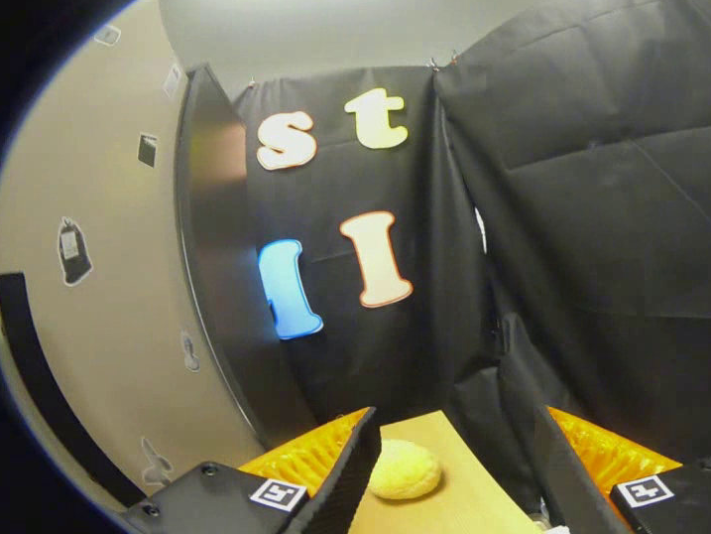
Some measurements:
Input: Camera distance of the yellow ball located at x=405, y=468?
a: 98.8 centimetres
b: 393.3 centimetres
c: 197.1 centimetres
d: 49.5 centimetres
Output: d
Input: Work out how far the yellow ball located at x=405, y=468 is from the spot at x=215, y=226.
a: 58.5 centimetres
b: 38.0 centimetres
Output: a
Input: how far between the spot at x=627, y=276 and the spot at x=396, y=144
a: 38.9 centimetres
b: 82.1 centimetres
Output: b
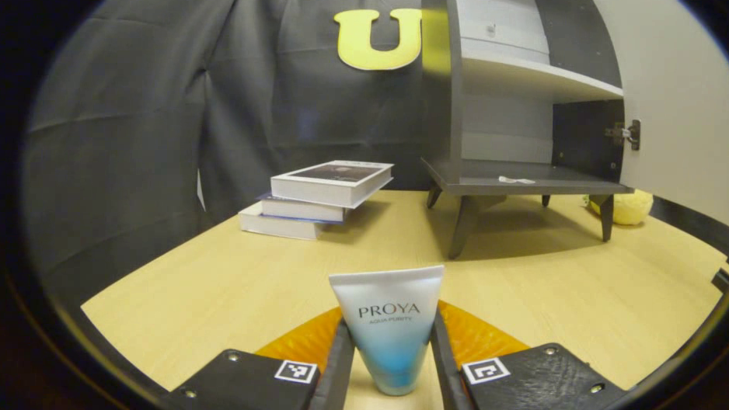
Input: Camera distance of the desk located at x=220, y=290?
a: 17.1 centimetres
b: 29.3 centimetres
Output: b
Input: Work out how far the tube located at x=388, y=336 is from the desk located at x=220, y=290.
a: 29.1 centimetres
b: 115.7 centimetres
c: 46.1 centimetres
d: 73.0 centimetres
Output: a
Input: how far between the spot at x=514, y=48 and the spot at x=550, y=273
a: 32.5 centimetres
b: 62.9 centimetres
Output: b
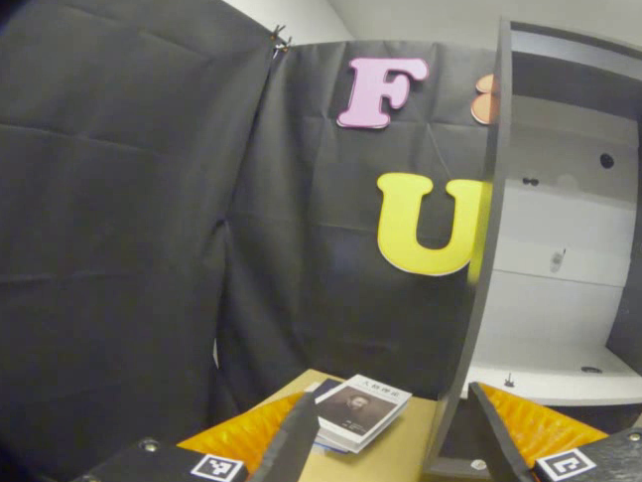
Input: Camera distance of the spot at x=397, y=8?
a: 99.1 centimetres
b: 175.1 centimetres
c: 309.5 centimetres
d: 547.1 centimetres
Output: b
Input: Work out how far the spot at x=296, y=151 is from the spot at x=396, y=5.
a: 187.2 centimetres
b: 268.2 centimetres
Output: a
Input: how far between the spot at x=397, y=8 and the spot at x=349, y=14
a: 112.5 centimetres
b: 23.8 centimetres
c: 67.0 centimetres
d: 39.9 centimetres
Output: d
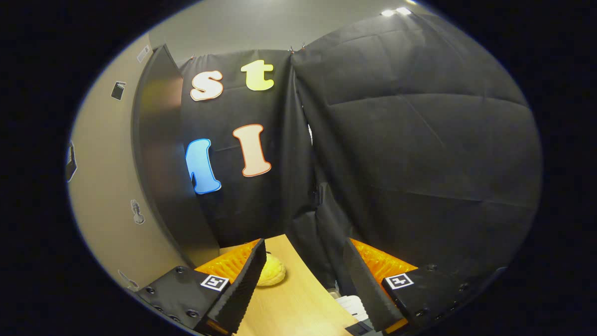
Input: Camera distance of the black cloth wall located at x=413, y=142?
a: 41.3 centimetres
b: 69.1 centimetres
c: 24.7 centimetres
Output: a
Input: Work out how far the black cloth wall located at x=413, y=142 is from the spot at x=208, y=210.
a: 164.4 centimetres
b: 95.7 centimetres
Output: b
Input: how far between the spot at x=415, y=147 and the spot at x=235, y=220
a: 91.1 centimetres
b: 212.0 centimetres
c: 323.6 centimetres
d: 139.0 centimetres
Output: a
